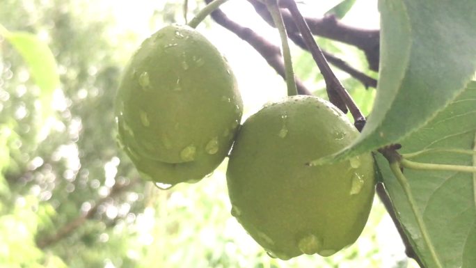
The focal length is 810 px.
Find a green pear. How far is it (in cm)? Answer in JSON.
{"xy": [297, 186], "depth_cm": 29.7}
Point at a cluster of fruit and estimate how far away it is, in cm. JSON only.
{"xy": [260, 156], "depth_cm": 30.5}
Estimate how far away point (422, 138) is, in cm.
33.4
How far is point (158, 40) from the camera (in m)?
0.328
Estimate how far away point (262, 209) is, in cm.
30.4
